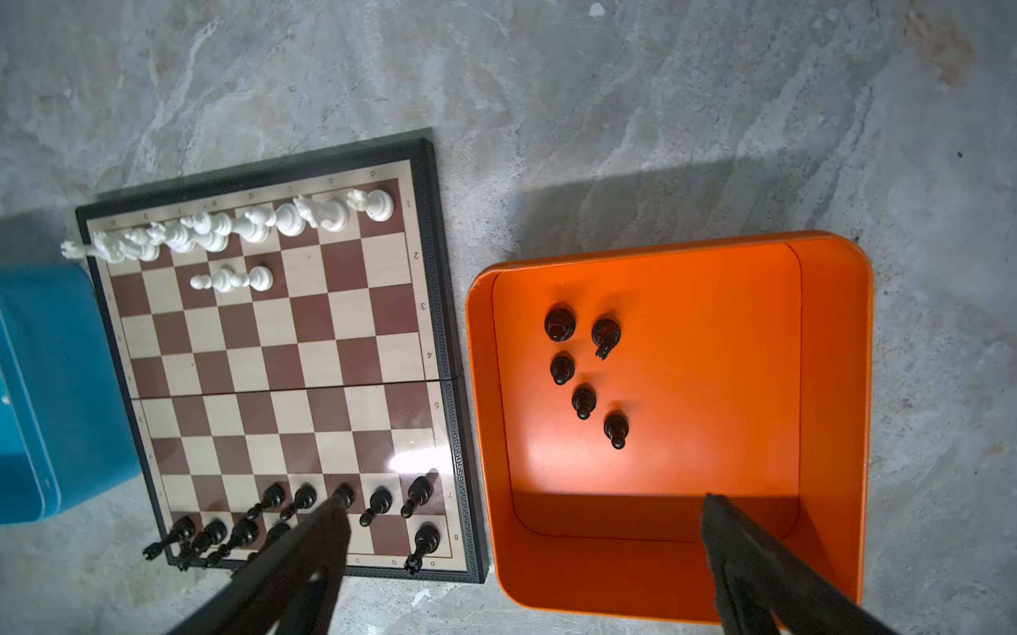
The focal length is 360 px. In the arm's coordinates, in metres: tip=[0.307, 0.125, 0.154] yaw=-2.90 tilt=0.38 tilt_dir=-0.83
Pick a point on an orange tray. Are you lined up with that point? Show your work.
Orange tray: at (736, 373)
Where the gripper would land: (558, 370)
Gap right in the picture ≈ 0.106 m
Gap up in the picture ≈ -0.001 m
Picture right, in the arm's axes = (cos(yaw), sin(yaw)) = (cos(-2.90), sin(-2.90)) = (-0.971, -0.239)
Picture up, in the arm's axes = (-sin(yaw), cos(yaw)) = (0.239, -0.971)
Move = gap right × picture right + gap up × picture up = 0.106 × (-0.971, -0.239) + (-0.001) × (0.239, -0.971) = (-0.103, -0.024) m
Goal = tip + move = (0.307, 0.125) + (-0.103, -0.024) = (0.204, 0.101) m
Length of the move = √((-0.103)² + (-0.024)²) = 0.106 m
Lined up (within 0.02 m)? 0.106 ≥ 0.02, so no
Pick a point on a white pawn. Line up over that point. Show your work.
White pawn: at (376, 203)
Where the gripper would land: (558, 370)
Gap right in the picture ≈ -0.112 m
Gap up in the picture ≈ 0.096 m
Picture right, in the arm's axes = (cos(yaw), sin(yaw)) = (cos(-2.90), sin(-2.90)) = (-0.971, -0.239)
Picture up, in the arm's axes = (-sin(yaw), cos(yaw)) = (0.239, -0.971)
Move = gap right × picture right + gap up × picture up = -0.112 × (-0.971, -0.239) + 0.096 × (0.239, -0.971) = (0.132, -0.066) m
Goal = tip + move = (0.307, 0.125) + (0.132, -0.066) = (0.439, 0.059) m
Length of the move = √(0.132² + (-0.066)²) = 0.148 m
Lined up before the move (within 0.02 m)? 0.148 ≥ 0.02, so no
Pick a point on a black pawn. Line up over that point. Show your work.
Black pawn: at (379, 499)
Where the gripper would land: (558, 370)
Gap right in the picture ≈ -0.127 m
Gap up in the picture ≈ -0.094 m
Picture right, in the arm's axes = (cos(yaw), sin(yaw)) = (cos(-2.90), sin(-2.90)) = (-0.971, -0.239)
Picture up, in the arm's axes = (-sin(yaw), cos(yaw)) = (0.239, -0.971)
Move = gap right × picture right + gap up × picture up = -0.127 × (-0.971, -0.239) + (-0.094) × (0.239, -0.971) = (0.101, 0.122) m
Goal = tip + move = (0.307, 0.125) + (0.101, 0.122) = (0.408, 0.247) m
Length of the move = √(0.101² + 0.122²) = 0.158 m
Lined up before the move (within 0.02 m)? 0.158 ≥ 0.02, so no
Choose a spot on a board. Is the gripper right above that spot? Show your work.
Board: at (294, 384)
Where the gripper would land: (558, 370)
Gap right in the picture ≈ -0.193 m
Gap up in the picture ≈ -0.021 m
Picture right, in the arm's axes = (cos(yaw), sin(yaw)) = (cos(-2.90), sin(-2.90)) = (-0.971, -0.239)
Picture up, in the arm's axes = (-sin(yaw), cos(yaw)) = (0.239, -0.971)
Move = gap right × picture right + gap up × picture up = -0.193 × (-0.971, -0.239) + (-0.021) × (0.239, -0.971) = (0.182, 0.067) m
Goal = tip + move = (0.307, 0.125) + (0.182, 0.067) = (0.489, 0.192) m
Length of the move = √(0.182² + 0.067²) = 0.194 m
Lined up (within 0.02 m)? 0.194 ≥ 0.02, so no
